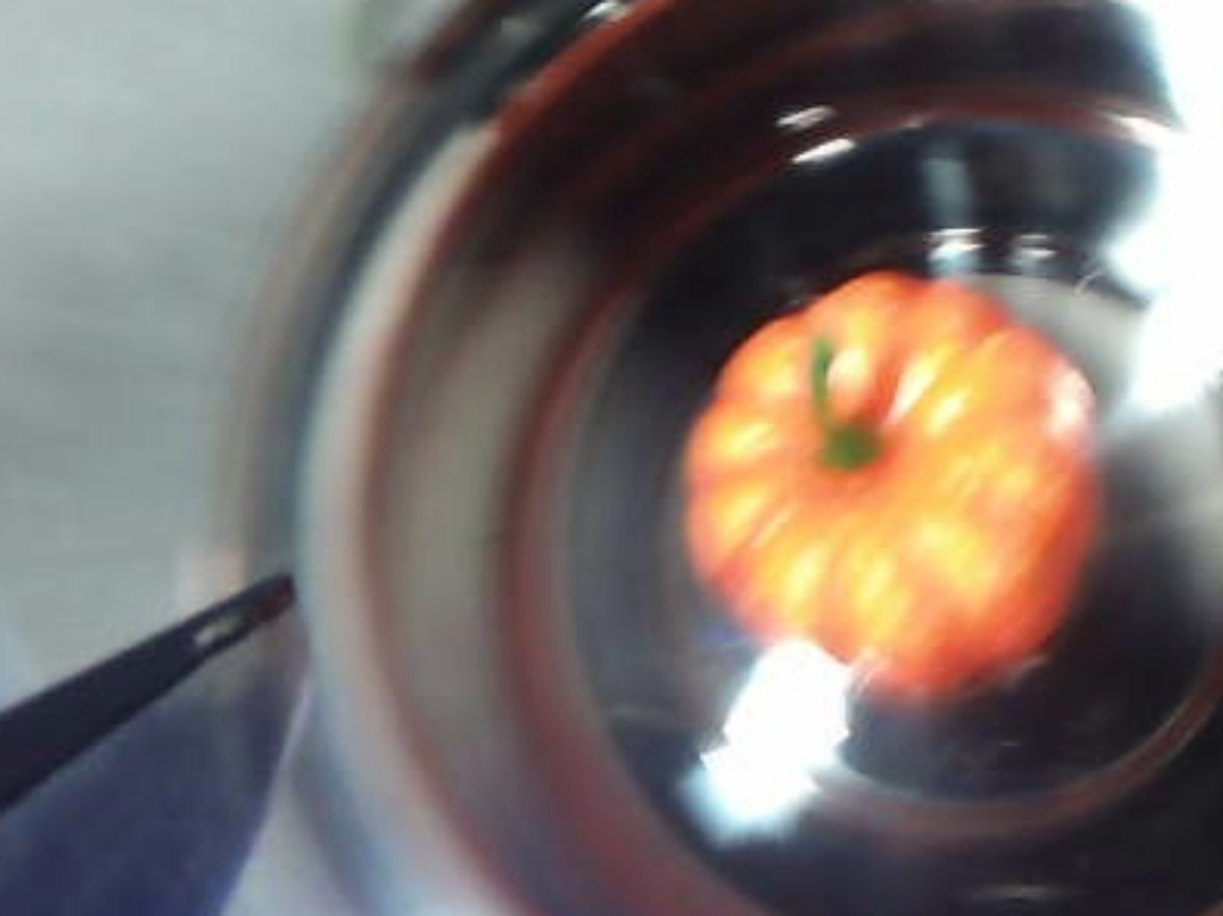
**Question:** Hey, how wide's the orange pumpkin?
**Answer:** 3.0 inches.

